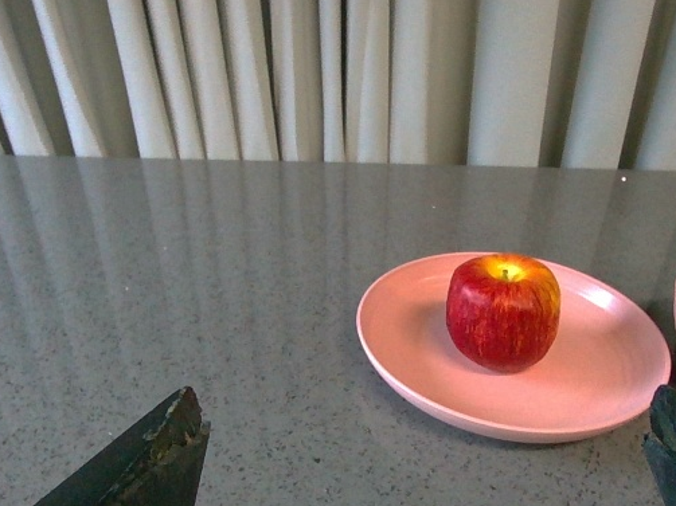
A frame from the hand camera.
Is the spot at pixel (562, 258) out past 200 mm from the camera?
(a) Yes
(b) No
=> a
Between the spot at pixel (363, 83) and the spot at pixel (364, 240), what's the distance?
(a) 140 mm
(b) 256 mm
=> b
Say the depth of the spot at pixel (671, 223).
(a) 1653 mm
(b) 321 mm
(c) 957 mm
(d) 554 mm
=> d
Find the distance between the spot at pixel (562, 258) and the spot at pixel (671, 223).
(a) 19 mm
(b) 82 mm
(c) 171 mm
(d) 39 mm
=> c
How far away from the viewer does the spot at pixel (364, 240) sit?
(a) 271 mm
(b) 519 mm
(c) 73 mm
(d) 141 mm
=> b
